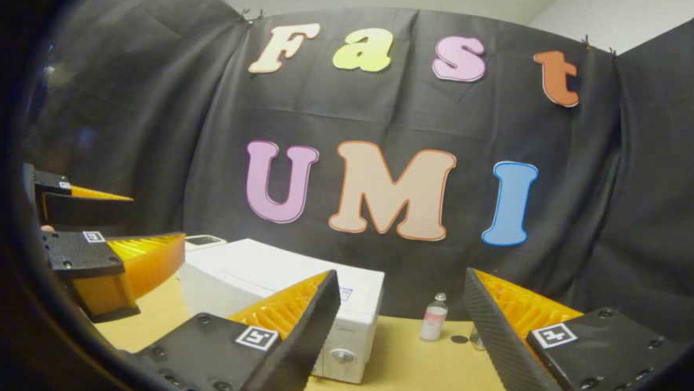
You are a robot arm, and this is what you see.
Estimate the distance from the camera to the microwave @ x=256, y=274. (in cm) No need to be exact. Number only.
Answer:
50
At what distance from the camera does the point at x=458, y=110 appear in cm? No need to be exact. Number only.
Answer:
68
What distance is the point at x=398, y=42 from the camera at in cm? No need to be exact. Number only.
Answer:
74
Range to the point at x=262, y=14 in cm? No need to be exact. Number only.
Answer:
95
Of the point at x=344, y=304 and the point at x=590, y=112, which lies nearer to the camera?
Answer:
point at x=344, y=304
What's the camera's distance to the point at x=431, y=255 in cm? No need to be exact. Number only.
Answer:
72
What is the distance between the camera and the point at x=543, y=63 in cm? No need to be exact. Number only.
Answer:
58
